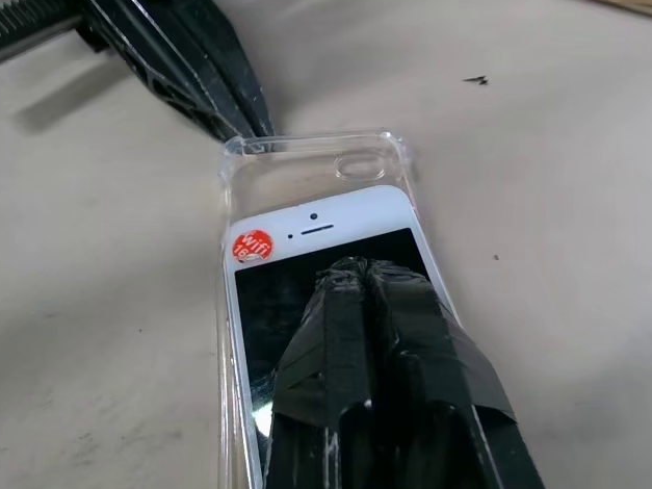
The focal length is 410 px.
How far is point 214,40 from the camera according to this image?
0.391ft

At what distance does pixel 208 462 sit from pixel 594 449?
0.288 feet

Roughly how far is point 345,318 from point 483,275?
61mm

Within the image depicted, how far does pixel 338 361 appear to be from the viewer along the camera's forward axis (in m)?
0.061

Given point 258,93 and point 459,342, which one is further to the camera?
point 258,93

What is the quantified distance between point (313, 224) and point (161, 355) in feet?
0.175

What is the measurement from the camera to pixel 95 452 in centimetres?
9.6

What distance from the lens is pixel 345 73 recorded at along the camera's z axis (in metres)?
0.146

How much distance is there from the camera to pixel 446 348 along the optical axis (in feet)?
0.205

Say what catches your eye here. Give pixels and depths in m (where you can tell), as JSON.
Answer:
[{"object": "clear plastic phone case", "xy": [304, 165]}, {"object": "white smartphone", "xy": [304, 228], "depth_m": 0.116}]

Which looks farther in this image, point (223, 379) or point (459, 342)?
point (223, 379)

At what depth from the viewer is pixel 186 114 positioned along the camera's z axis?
0.428 ft

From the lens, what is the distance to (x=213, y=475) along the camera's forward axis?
0.094 meters

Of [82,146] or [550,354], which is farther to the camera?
[82,146]

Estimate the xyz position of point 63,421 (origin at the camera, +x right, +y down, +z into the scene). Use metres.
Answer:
(-0.064, 0.043, 0.099)

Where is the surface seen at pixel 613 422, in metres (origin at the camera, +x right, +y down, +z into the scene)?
(0.066, 0.041, 0.095)

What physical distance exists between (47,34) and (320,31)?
90mm

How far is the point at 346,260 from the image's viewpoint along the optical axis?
0.361 feet
